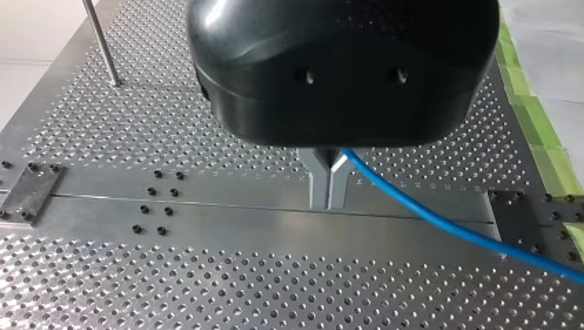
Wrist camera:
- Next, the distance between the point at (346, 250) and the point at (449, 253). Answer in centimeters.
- About 12.4 cm
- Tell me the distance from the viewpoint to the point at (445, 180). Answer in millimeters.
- About 581 mm
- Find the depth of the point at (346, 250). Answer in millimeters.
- About 505 mm
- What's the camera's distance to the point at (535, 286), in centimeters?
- About 47.9 cm
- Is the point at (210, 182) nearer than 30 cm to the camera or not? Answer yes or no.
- No
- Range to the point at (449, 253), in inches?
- About 19.9 in
